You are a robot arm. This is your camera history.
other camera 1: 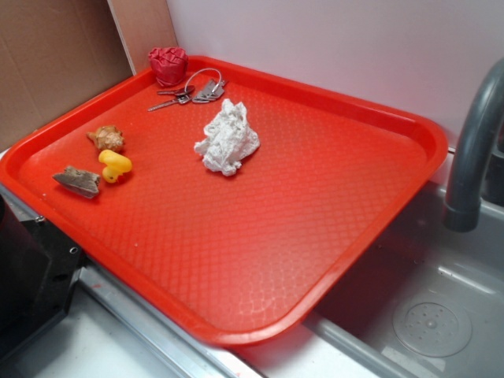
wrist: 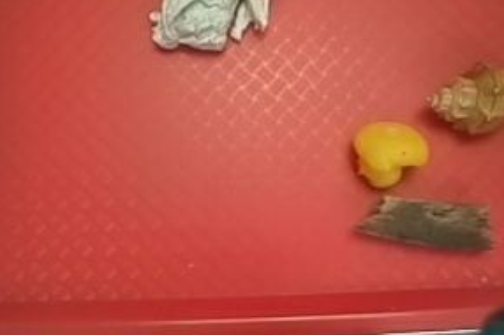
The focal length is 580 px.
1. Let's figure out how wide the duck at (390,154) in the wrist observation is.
3.4 cm
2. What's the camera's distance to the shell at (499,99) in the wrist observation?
26.4 cm
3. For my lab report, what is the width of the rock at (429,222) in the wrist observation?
2.2 cm
